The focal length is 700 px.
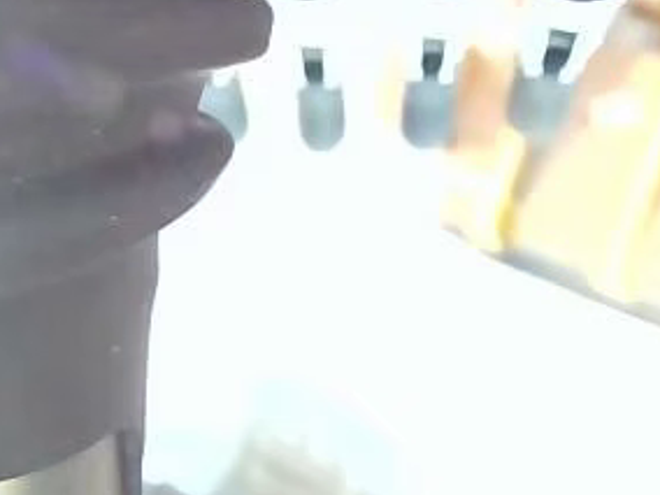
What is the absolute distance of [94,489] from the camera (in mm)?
97

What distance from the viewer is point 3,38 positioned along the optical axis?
0.057 meters

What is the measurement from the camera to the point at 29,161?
0.065 m

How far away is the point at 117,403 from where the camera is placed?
93 millimetres

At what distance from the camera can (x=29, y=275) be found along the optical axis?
2.68 inches

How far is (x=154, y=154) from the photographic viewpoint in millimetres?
71

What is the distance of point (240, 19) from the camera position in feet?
0.230

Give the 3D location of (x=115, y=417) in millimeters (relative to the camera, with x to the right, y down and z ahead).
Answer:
(-28, 22, 94)

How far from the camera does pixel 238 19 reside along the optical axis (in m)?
0.070

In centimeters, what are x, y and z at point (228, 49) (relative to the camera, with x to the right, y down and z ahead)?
(-1.0, -2.0, 7.0)

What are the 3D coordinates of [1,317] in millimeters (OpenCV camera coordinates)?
(-35, 7, 75)

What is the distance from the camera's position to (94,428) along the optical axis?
9.2cm
